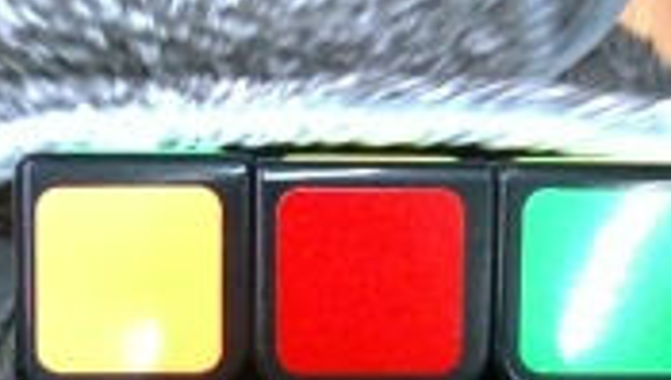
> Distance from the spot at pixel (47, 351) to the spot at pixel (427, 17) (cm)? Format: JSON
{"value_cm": 5.6}
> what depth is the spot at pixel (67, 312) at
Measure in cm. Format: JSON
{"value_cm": 7.7}
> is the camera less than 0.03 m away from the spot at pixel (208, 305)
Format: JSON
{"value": false}
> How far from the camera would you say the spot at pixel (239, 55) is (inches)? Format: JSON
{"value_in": 3.5}
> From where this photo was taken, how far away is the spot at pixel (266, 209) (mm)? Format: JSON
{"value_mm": 79}
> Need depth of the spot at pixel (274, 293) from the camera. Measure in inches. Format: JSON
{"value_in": 3.1}
